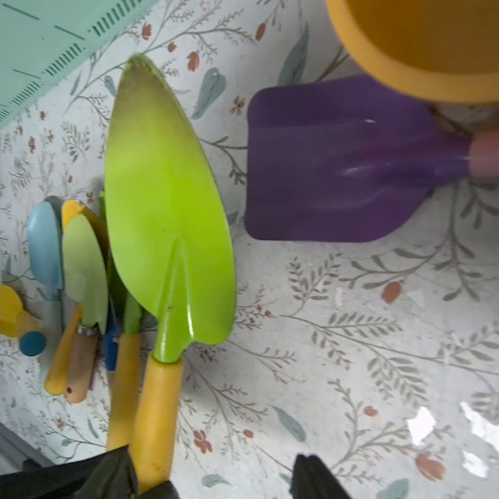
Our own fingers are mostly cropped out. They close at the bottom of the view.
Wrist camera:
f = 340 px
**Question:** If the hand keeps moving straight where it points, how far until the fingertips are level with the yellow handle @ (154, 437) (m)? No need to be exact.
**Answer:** 0.06 meters

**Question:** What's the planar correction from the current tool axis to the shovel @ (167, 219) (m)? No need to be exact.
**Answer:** left 0.02 meters; up 0.04 meters

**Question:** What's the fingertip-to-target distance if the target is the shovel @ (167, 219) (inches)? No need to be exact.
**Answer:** 4 inches

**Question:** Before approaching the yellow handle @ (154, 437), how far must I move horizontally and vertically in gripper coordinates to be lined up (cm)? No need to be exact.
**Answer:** left 3 centimeters; down 6 centimeters

